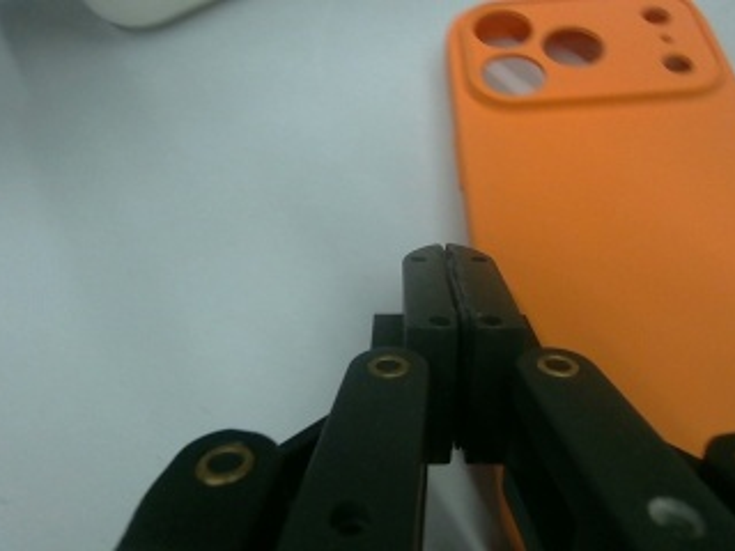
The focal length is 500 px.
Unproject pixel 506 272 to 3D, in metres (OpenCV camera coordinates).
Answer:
(0.028, -0.001, 0.098)

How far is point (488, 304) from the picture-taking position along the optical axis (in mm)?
78

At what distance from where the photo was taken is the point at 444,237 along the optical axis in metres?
0.11

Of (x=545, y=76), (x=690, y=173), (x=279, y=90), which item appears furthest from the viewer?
(x=279, y=90)

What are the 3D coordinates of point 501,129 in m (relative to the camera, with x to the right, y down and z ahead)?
(0.033, -0.035, 0.119)

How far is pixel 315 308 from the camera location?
119mm

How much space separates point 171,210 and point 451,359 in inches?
3.85

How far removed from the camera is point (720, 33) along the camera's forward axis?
148 mm

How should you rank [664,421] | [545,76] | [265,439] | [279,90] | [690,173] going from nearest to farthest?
[265,439]
[664,421]
[690,173]
[545,76]
[279,90]

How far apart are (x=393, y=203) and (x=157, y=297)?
0.209 ft

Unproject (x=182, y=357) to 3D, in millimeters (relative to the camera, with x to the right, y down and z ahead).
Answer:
(-42, 19, 118)

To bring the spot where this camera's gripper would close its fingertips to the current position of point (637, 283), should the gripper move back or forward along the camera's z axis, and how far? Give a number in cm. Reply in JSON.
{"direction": "back", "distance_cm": 1.8}

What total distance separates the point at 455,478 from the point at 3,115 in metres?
0.18

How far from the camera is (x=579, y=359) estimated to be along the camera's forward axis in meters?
0.07

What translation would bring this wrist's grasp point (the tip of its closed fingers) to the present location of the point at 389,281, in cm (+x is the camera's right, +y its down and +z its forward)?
(-1.2, -0.5, 0.9)

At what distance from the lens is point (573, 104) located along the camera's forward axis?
0.12 meters

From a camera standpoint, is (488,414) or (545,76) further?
(545,76)

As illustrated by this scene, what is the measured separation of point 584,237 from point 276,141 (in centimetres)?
9.0

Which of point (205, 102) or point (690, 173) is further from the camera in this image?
point (205, 102)

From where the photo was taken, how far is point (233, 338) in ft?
0.39

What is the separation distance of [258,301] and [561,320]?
70 mm

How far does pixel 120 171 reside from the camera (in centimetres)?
14.9

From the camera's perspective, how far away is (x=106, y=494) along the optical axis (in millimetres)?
105

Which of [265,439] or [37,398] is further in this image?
[37,398]

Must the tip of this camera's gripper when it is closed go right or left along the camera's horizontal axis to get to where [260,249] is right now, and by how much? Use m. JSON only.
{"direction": "left", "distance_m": 0.044}

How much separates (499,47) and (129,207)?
116 millimetres

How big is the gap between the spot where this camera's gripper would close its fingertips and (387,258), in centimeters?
2.0
